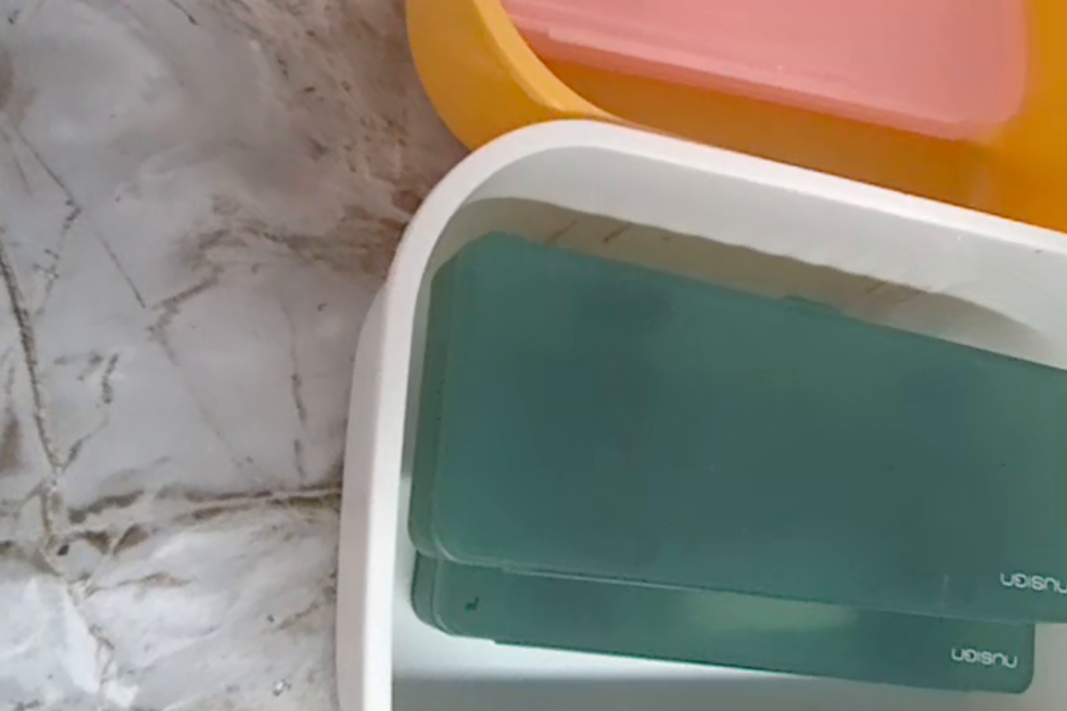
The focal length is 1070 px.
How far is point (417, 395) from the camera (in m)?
0.231
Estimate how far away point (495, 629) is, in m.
0.255
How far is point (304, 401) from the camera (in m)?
0.270
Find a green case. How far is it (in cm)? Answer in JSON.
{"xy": [665, 431], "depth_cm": 24.8}
